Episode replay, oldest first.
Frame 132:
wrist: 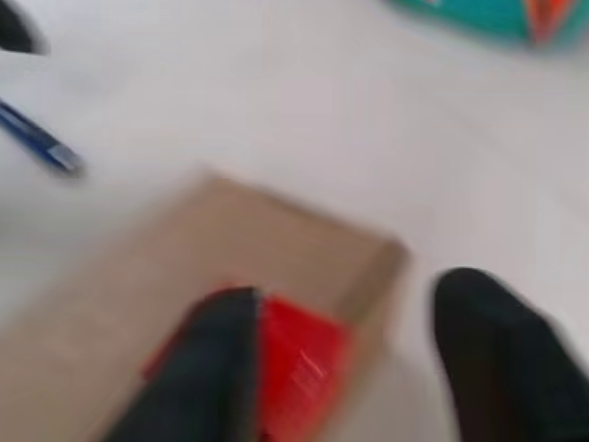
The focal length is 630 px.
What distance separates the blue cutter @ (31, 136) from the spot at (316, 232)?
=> Roughly 23.3cm in a straight line.
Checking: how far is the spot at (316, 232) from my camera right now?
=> Looks like 22.2cm.
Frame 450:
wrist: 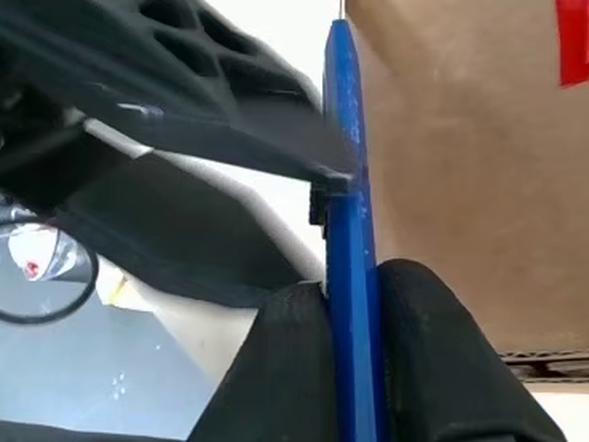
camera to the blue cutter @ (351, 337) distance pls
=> Maybe 7.3cm.
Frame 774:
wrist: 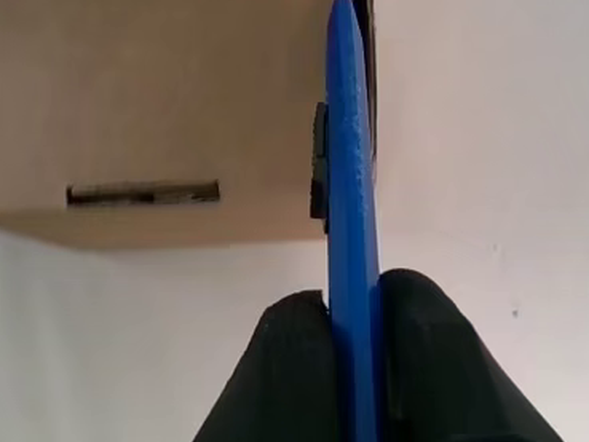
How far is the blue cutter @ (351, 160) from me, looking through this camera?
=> The camera is 9.0cm from the blue cutter @ (351, 160).
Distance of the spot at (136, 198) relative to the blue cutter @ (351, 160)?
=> It comes to 6.5cm.
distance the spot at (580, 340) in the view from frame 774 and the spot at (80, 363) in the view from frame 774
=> Around 15.2cm.
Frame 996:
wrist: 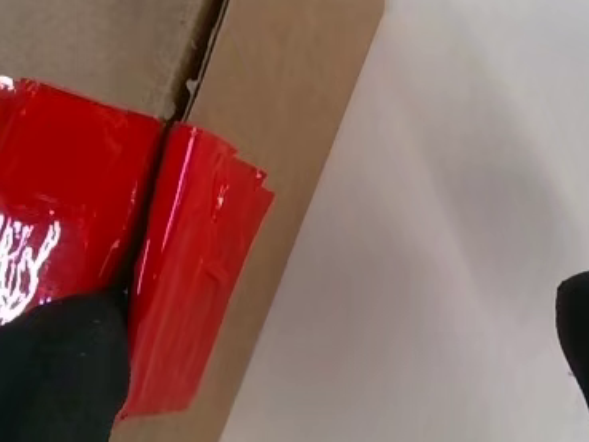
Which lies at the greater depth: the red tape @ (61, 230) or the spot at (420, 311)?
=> I think the spot at (420, 311).
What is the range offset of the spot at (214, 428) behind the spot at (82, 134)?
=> 5.5cm behind.
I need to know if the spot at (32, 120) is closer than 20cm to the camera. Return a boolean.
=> True
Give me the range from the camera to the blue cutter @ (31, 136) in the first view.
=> The blue cutter @ (31, 136) in the first view sits about 38.0cm away.
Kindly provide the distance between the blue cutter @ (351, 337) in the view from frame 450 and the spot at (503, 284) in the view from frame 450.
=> About 4.9cm, straight-line.
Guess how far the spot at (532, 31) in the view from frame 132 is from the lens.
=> Its depth is about 50.4cm.
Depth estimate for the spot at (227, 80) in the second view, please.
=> Its depth is about 9.2cm.
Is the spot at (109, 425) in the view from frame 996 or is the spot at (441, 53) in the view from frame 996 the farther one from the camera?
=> The spot at (441, 53) in the view from frame 996, by depth.
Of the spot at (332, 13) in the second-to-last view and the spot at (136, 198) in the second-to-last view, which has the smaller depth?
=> The spot at (332, 13) in the second-to-last view is closest.
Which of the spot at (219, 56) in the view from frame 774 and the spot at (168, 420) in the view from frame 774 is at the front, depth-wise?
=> Closer: the spot at (219, 56) in the view from frame 774
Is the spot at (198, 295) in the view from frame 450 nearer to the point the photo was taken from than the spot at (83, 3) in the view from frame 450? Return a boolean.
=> False
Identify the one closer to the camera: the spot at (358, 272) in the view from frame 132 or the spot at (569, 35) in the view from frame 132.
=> That would be the spot at (358, 272) in the view from frame 132.
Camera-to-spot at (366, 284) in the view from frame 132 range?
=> I'd say 20.2cm.
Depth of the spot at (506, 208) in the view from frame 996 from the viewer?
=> It's roughly 13.4cm from the lens.
